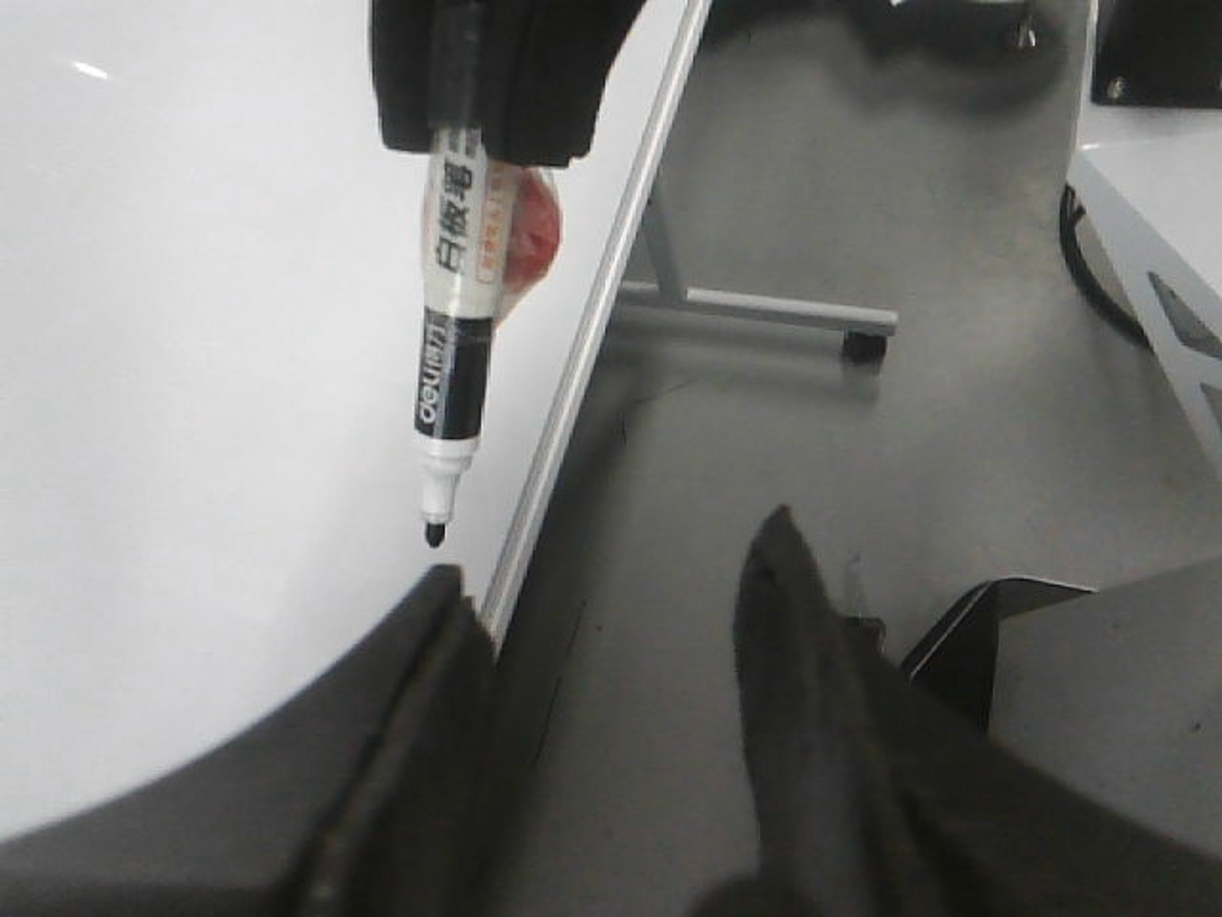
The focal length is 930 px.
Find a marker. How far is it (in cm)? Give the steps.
Location: (472, 190)
Endpoints: (425, 272), (503, 276)
Size in pixels = √((503 − 425)² + (276 − 272)²) = 78 px
Actual size ≈ 1.5 cm
Depth = focal length × actual size / size in pixels = 930 × 1.5 / 78 = 17.9 cm
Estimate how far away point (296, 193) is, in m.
0.41
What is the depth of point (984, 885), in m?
0.06
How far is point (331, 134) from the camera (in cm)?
42.3
